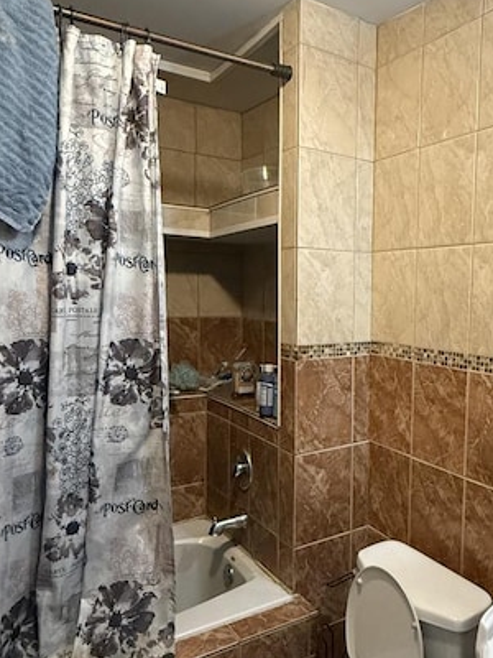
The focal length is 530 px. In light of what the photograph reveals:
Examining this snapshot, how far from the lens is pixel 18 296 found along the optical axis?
1.50 m

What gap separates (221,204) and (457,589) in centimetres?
170

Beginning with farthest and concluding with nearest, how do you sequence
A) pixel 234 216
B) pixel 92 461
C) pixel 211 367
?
pixel 211 367, pixel 234 216, pixel 92 461

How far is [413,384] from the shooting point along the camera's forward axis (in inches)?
62.8

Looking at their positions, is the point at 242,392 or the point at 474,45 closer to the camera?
the point at 474,45

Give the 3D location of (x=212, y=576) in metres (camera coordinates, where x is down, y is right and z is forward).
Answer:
(1.03, -0.11, 2.25)

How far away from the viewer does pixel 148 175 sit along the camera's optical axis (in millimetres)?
1589

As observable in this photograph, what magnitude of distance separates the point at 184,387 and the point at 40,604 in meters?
1.04

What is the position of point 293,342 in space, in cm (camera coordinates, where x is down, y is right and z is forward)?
(4, 17, 170)

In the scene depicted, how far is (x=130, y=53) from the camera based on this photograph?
1.56 m

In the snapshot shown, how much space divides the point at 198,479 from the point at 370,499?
3.26ft

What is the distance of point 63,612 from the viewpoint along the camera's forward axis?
62.4 inches

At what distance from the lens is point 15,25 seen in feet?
4.60

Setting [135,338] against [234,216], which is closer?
[135,338]

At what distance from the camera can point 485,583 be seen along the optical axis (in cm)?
135

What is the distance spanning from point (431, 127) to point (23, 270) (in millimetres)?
1204

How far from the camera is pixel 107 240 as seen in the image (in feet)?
5.07

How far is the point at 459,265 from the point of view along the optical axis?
1422mm

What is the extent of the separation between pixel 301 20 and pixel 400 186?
585 millimetres

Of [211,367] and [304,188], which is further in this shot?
[211,367]

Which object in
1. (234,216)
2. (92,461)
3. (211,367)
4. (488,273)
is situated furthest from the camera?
(211,367)

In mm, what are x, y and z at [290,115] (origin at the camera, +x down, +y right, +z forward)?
(-683, 159, 1698)

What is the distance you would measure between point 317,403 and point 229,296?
3.25 feet
